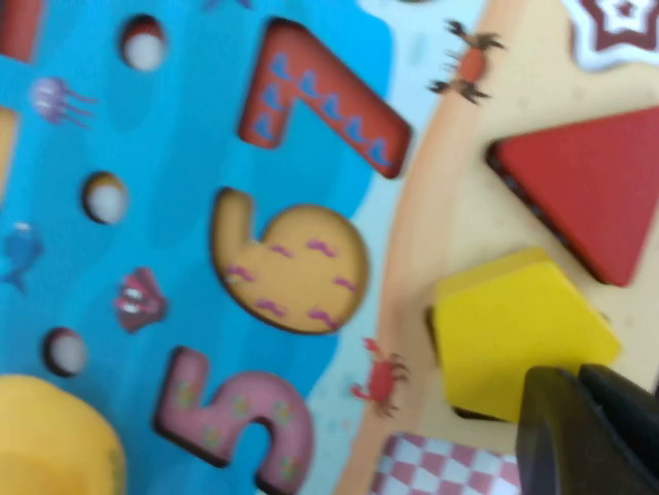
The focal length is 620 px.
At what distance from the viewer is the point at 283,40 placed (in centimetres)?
13.5

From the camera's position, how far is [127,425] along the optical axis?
0.148 meters

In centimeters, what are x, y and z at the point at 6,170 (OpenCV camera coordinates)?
(-7.7, -2.0, 14.9)

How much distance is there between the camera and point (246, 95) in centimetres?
13.7

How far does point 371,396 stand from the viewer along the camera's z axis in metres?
0.136

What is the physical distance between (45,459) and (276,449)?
0.048 metres

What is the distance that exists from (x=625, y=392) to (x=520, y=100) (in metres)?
0.059

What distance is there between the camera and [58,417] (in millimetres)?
135

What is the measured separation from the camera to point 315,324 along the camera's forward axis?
0.138 meters

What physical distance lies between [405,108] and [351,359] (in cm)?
5.4

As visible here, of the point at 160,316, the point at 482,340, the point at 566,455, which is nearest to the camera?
the point at 566,455

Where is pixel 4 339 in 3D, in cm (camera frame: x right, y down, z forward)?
(-7.9, 2.1, 15.2)

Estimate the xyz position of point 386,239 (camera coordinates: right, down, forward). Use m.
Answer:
(0.012, -0.003, 0.132)

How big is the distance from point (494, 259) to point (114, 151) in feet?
0.286

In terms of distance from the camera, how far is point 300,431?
0.140 meters

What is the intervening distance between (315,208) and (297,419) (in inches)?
1.85

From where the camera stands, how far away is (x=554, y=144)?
119 millimetres

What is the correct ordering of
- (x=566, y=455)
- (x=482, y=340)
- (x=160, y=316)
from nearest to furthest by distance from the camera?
(x=566, y=455) → (x=482, y=340) → (x=160, y=316)

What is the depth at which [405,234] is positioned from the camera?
13.1 centimetres

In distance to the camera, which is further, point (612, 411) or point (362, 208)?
point (362, 208)

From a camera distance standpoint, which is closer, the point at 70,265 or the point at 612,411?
the point at 612,411

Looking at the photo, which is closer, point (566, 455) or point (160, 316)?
point (566, 455)
